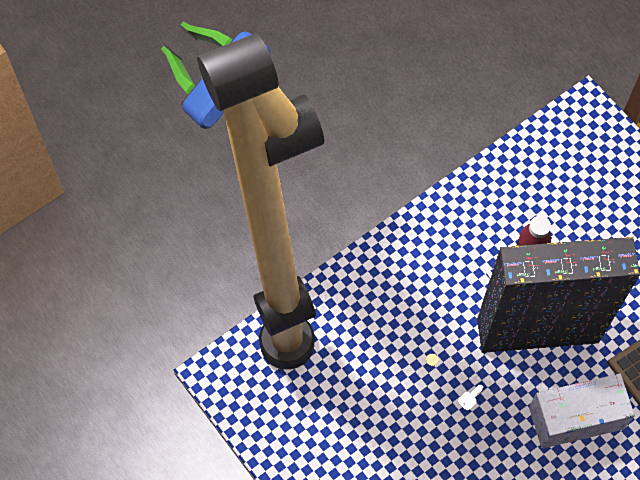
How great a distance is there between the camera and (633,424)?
2.045 m

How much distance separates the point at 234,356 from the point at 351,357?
17.9cm

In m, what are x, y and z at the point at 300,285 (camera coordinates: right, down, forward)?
(-0.027, 0.064, 1.911)

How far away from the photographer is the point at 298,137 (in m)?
1.580

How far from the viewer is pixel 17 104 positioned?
254.0 cm

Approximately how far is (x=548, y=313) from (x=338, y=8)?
136.2cm

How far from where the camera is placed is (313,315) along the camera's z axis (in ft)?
6.309

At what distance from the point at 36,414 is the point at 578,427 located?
123.0 cm

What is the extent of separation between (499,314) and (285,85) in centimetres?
124.3

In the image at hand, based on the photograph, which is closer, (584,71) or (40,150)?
(40,150)

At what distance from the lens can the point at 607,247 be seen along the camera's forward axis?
72.28 inches

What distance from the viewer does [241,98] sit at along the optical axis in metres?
1.475

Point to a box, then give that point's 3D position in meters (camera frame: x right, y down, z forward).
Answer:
[581, 411], at (0.378, 0.248, 1.972)

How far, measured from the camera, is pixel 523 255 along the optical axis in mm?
1831

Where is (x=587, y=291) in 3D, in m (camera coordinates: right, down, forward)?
(0.365, 0.070, 1.865)

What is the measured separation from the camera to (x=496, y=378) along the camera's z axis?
207.3cm

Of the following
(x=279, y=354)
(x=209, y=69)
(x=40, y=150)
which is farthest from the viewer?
(x=40, y=150)
